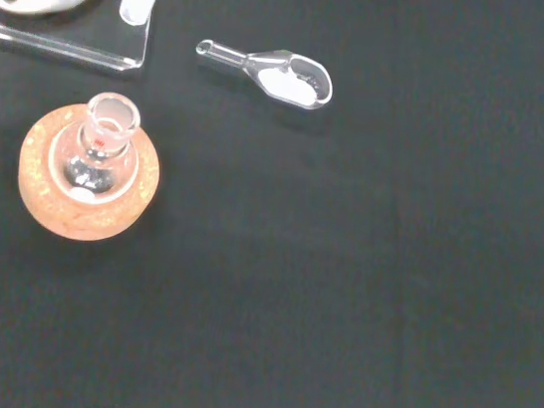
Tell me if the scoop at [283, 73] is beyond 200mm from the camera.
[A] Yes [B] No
A
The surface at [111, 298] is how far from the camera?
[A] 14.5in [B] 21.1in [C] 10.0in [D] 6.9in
A
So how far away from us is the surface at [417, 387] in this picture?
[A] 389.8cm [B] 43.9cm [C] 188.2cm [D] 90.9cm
B
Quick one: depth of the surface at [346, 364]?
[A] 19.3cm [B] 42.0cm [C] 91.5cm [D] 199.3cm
B
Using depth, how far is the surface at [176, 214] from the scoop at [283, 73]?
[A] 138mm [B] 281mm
A
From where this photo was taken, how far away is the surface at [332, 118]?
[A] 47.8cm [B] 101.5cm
A
